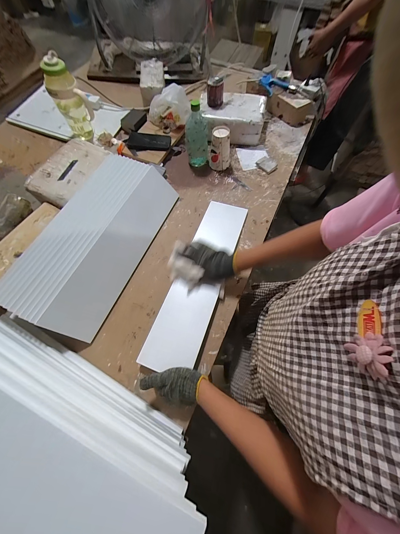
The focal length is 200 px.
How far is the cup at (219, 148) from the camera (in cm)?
74.2
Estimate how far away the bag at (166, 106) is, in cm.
81.9
